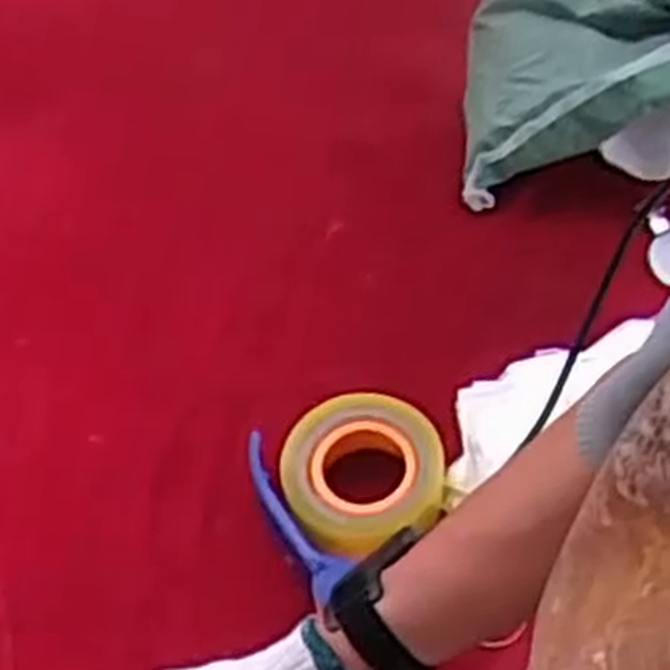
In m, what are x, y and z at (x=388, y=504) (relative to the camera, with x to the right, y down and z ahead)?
(0.036, 0.113, 0.805)

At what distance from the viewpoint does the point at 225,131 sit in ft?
3.784

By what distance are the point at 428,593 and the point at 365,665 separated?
0.173 feet

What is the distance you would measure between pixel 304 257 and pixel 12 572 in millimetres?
323

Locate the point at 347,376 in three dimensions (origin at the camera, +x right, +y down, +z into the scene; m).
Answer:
(0.010, 0.032, 0.910)

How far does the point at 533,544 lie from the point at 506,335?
380 millimetres

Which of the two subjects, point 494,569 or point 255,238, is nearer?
point 494,569

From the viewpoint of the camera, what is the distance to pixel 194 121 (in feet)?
3.787

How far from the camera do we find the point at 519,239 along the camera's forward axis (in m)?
0.956

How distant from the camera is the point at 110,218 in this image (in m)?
1.048

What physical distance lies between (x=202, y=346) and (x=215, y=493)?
116mm

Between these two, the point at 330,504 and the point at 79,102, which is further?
the point at 79,102

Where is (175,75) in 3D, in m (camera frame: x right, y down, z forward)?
(-0.148, -0.241, 1.149)

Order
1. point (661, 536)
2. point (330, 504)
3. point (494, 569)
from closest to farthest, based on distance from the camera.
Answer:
point (661, 536), point (494, 569), point (330, 504)

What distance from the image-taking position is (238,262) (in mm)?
954

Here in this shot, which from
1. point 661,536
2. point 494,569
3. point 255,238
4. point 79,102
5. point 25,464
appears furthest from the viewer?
point 79,102

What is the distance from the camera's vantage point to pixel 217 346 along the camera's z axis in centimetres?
91.8

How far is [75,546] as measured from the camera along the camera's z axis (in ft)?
2.812

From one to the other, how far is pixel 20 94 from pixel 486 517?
0.675 meters

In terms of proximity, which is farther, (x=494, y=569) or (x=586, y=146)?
(x=586, y=146)

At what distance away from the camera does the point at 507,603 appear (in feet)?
1.933

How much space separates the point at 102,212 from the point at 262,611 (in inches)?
15.87

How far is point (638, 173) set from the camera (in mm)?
984
